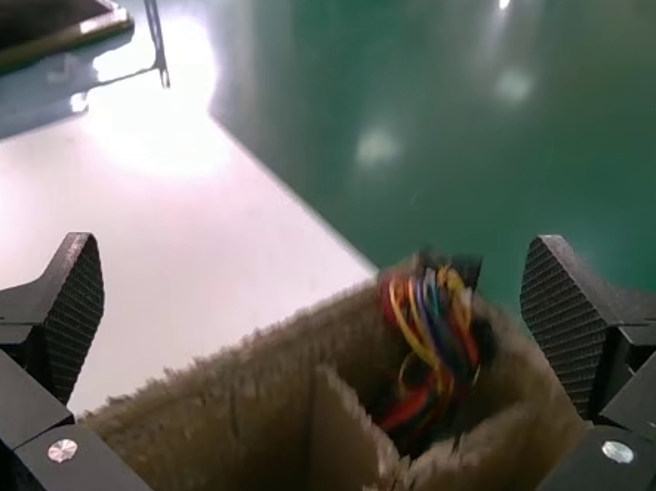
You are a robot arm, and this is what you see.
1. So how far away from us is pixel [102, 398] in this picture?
about 64.4 centimetres
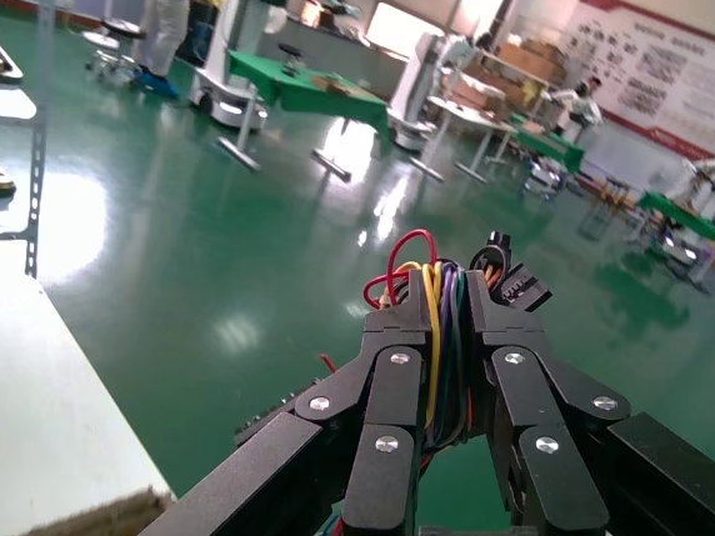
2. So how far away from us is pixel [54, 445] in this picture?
about 80.4 centimetres
